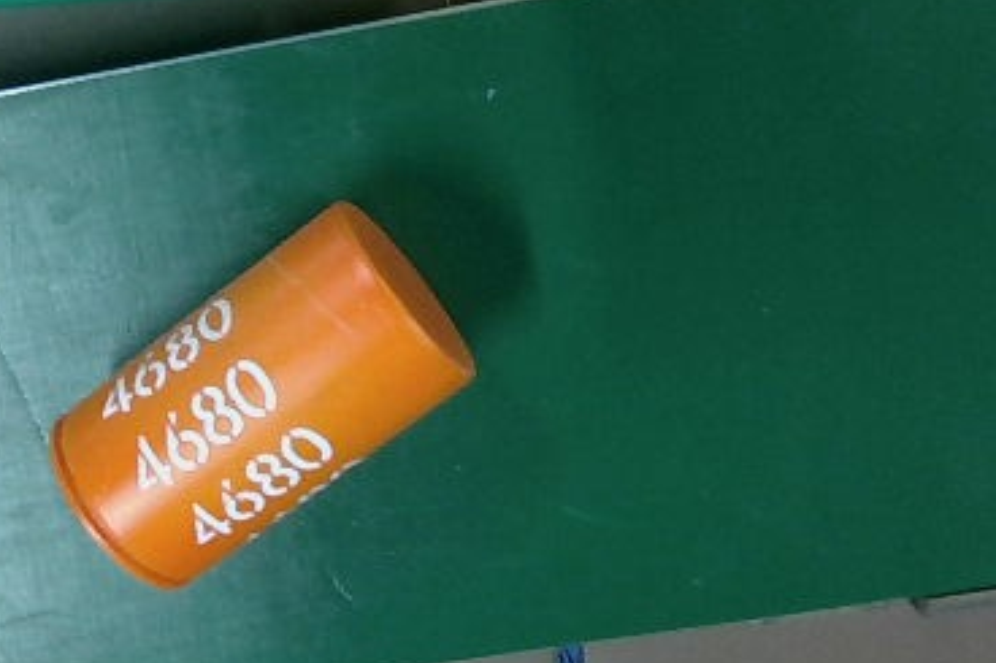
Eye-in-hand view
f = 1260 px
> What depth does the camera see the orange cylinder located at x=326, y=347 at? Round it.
I'd estimate 10 inches.
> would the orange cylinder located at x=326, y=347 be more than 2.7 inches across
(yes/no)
no
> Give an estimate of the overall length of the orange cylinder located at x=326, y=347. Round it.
I make the orange cylinder located at x=326, y=347 about 3 inches.
